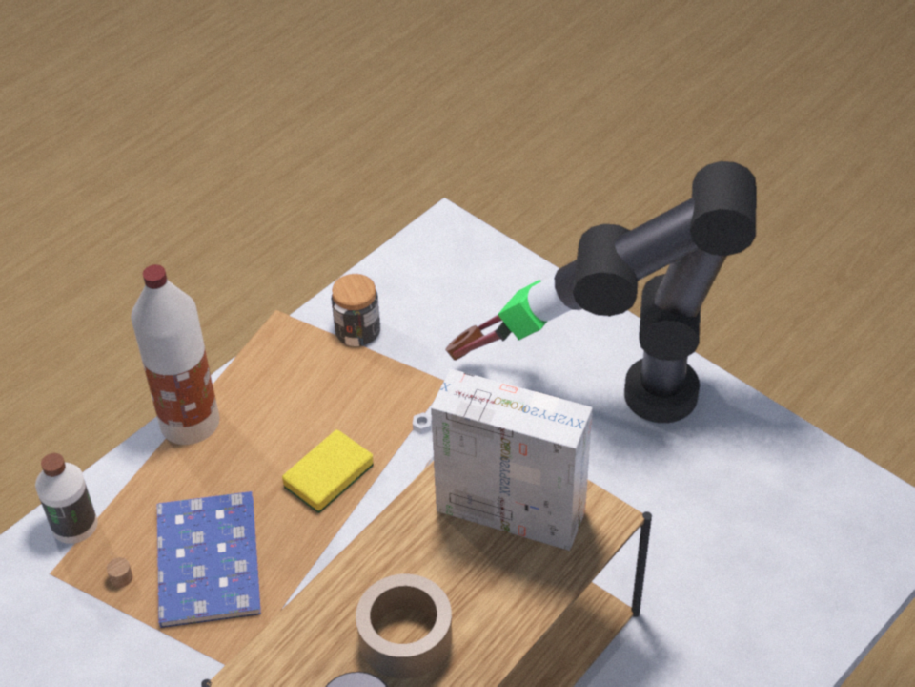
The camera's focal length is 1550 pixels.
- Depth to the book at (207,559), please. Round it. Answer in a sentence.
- The image puts the book at (207,559) at a depth of 2.1 metres.
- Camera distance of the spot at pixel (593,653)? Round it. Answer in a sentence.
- The range from the camera to the spot at pixel (593,653) is 2.0 metres.
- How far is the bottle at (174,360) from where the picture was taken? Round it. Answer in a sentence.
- Measured from the camera, the bottle at (174,360) is 2.1 metres away.
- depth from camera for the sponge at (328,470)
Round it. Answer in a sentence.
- From where the picture was taken, the sponge at (328,470) is about 2.2 metres away.
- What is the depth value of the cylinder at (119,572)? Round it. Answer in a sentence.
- The cylinder at (119,572) has a depth from the camera of 2.1 metres.
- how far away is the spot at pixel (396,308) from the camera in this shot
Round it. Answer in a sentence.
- The z-distance from the camera to the spot at pixel (396,308) is 2.4 metres.
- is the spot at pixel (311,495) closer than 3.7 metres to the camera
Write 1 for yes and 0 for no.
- 1
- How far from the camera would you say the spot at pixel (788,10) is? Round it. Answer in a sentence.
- From where the picture was taken, the spot at pixel (788,10) is about 4.4 metres away.
